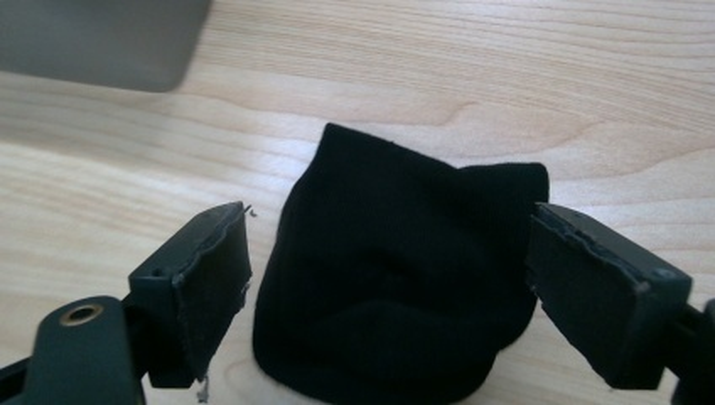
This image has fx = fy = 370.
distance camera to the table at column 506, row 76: 0.160 m
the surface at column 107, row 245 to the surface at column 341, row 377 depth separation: 0.032 m
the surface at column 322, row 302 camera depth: 0.131 m
